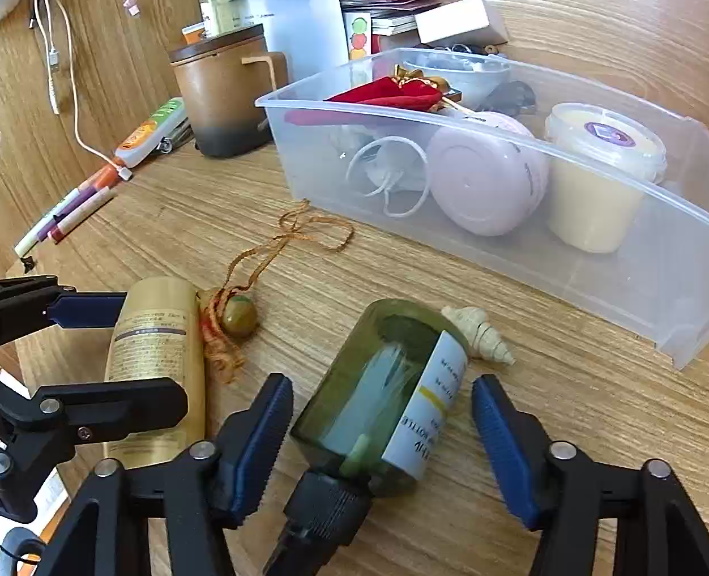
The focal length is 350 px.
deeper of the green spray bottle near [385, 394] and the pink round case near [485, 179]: The pink round case.
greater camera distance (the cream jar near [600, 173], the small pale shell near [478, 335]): The small pale shell.
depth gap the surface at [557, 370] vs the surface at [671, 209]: 5 cm.
